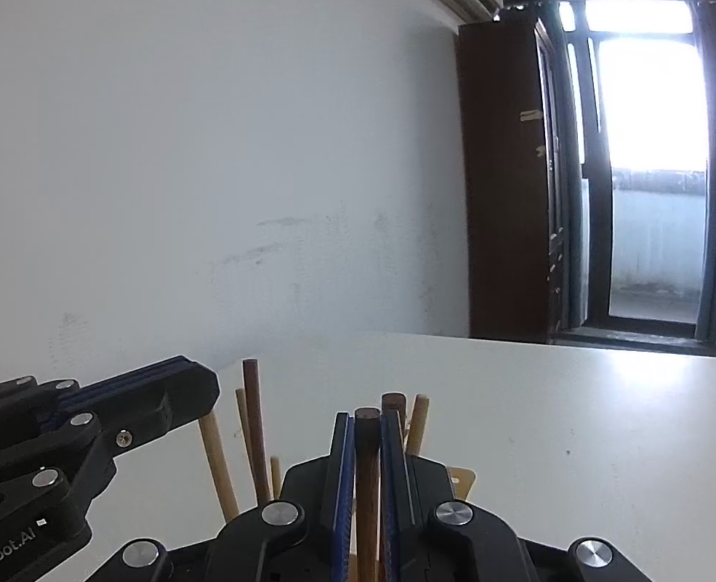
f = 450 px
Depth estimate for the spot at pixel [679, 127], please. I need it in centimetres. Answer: 229.5 centimetres
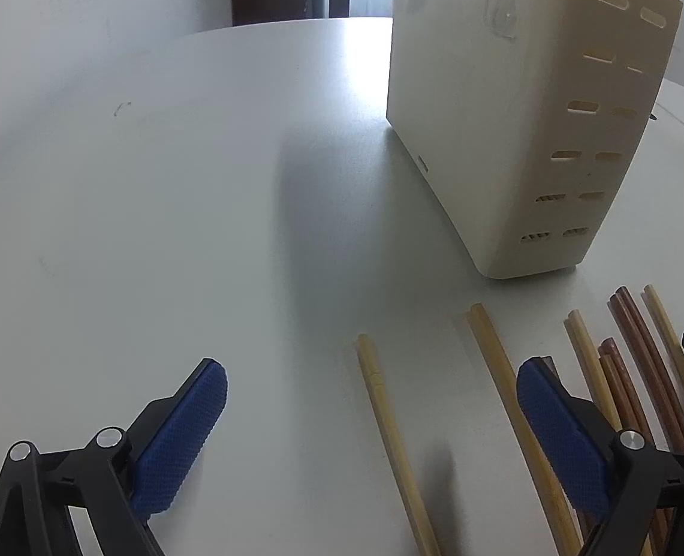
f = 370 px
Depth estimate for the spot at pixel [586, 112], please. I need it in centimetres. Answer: 10.7 centimetres
